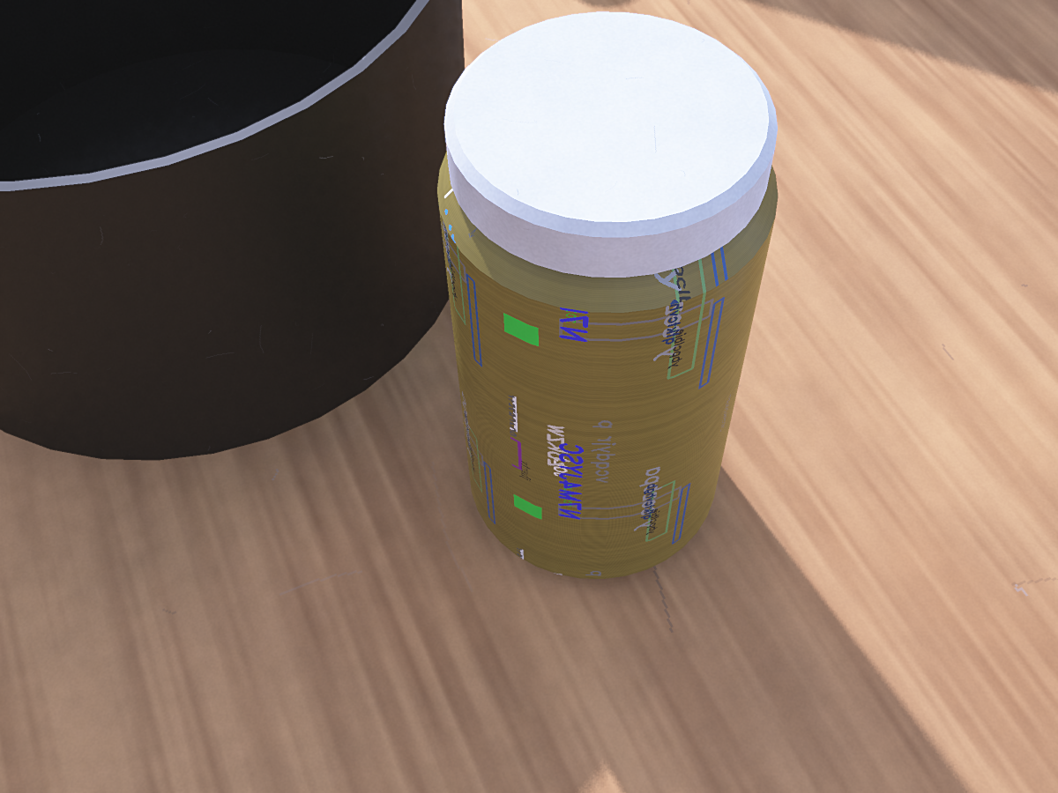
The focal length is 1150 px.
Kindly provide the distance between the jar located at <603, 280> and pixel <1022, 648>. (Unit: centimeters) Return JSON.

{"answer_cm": 17.1}

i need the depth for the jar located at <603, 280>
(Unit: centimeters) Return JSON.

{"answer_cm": 22.3}

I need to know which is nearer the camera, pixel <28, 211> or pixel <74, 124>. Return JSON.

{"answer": "pixel <28, 211>"}

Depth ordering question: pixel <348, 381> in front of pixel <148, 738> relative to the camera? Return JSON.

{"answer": false}

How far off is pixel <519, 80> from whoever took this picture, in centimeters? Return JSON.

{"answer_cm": 23.5}

